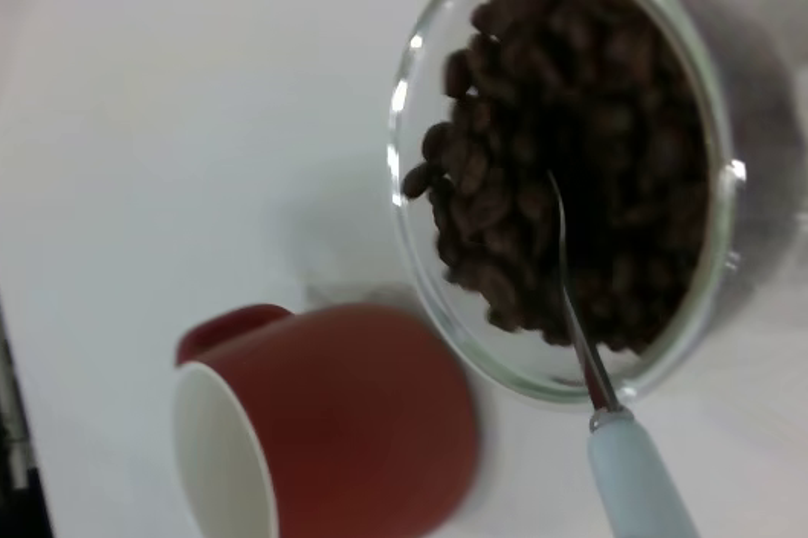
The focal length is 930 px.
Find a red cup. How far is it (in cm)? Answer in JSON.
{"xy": [327, 431], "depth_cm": 29.2}
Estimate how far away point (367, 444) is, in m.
0.297
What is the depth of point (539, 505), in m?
0.317
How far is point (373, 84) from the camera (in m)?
0.341
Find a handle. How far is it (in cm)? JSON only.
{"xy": [229, 326], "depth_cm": 37.6}
